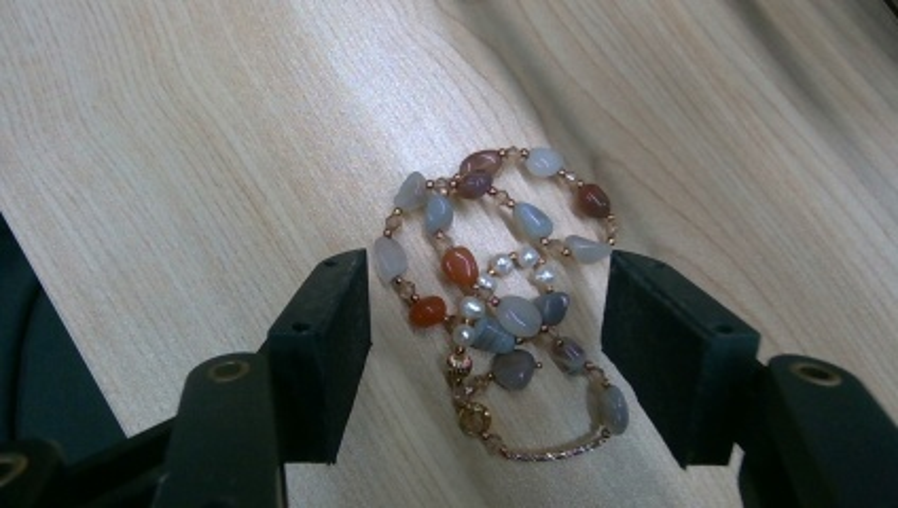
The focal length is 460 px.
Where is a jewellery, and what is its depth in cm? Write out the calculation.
Location: (522, 322)
Opposite edges: (488, 152), (509, 458)
Size in the image = √((509 - 488)² + (458 - 152)²) = 307 px
Actual size ≈ 7.6 cm
Depth = focal length · actual size / size in the image = 460 · 7.6 / 307 = 11.4 cm
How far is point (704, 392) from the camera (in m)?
0.067
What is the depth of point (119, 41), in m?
0.118
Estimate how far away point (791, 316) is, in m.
0.119
